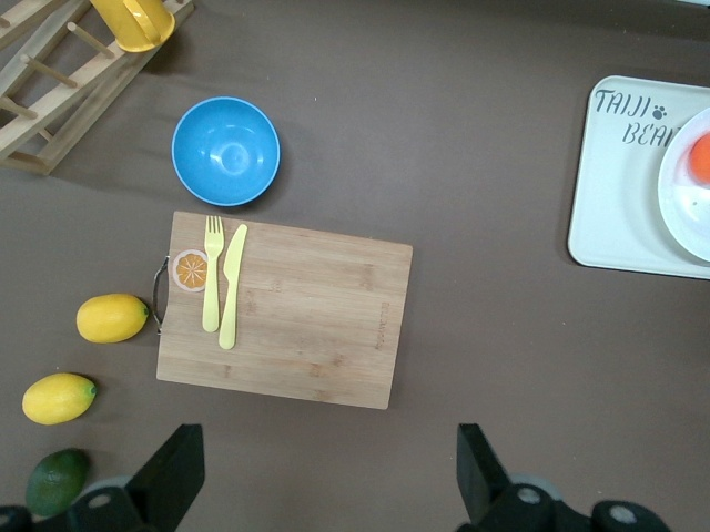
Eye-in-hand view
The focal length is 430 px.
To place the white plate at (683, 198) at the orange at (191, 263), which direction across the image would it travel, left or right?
left
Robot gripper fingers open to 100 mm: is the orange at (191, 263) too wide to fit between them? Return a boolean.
false
